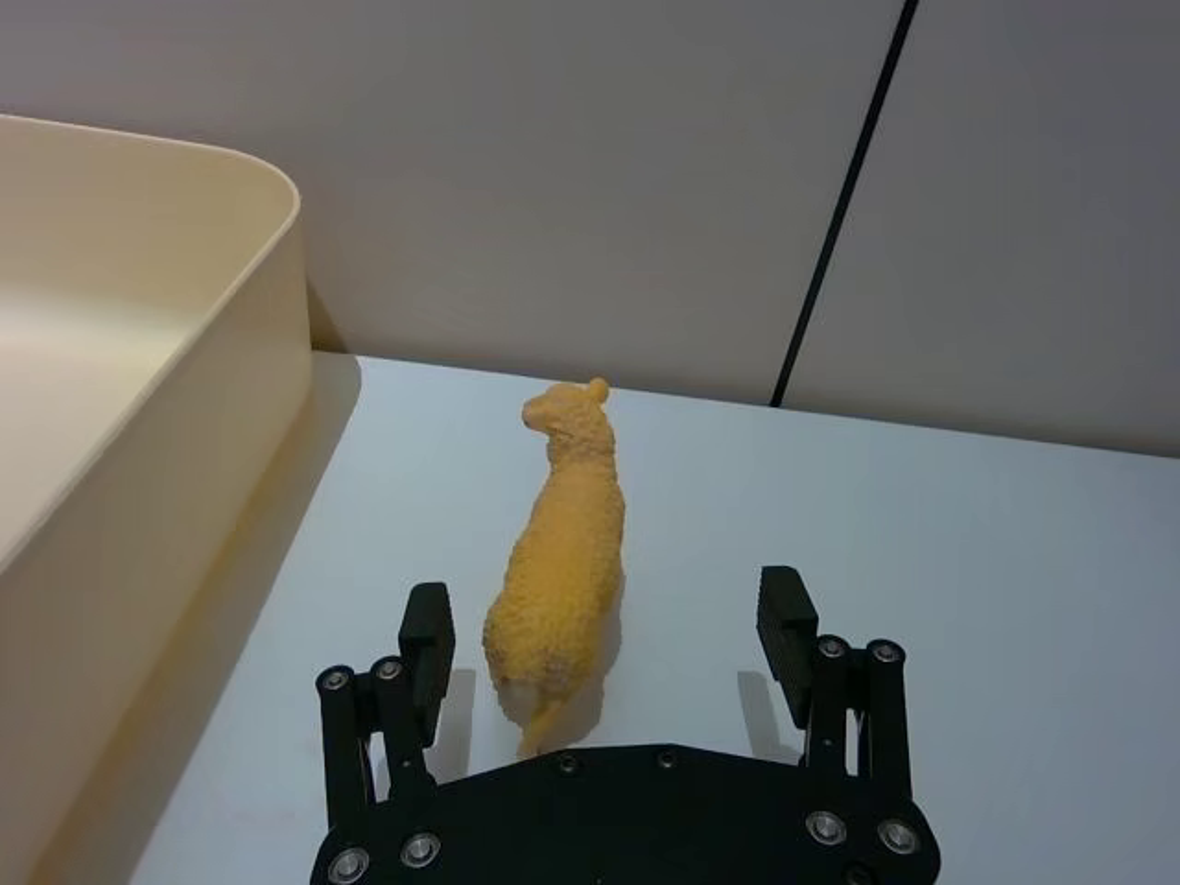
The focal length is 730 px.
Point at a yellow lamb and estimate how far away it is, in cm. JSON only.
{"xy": [565, 555], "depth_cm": 17.1}
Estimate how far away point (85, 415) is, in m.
0.259
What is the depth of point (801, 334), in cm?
29.2
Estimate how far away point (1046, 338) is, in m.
0.282
